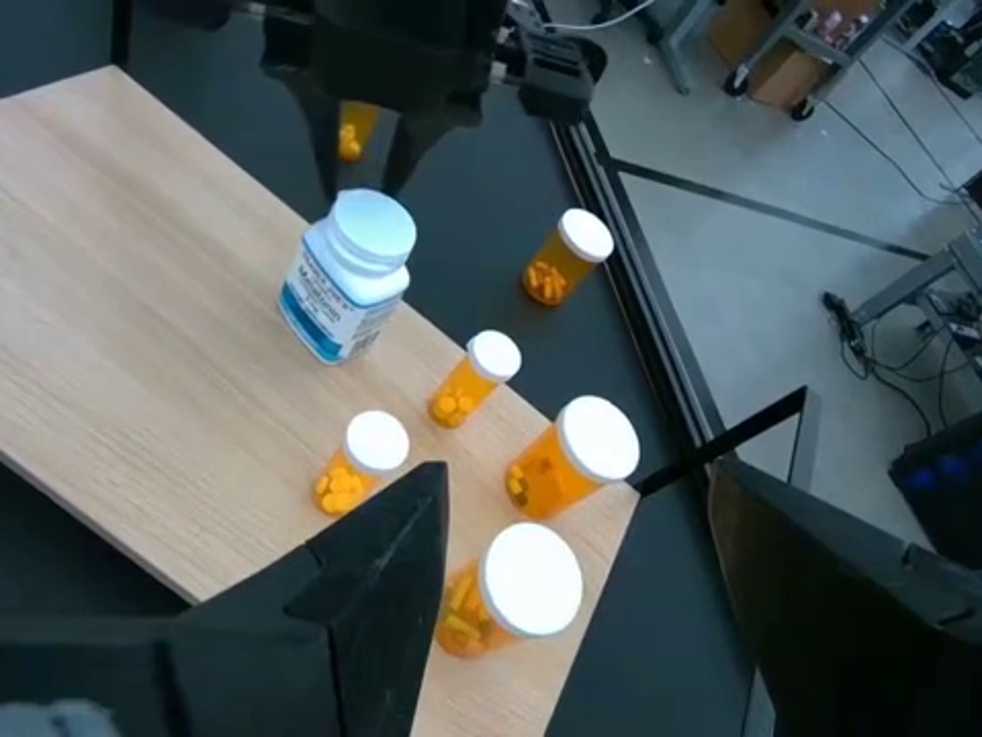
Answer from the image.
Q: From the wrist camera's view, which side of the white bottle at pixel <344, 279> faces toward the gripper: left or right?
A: right
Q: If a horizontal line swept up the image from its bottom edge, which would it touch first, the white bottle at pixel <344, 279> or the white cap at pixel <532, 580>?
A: the white cap
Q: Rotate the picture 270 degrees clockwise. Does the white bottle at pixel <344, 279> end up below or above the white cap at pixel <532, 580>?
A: below
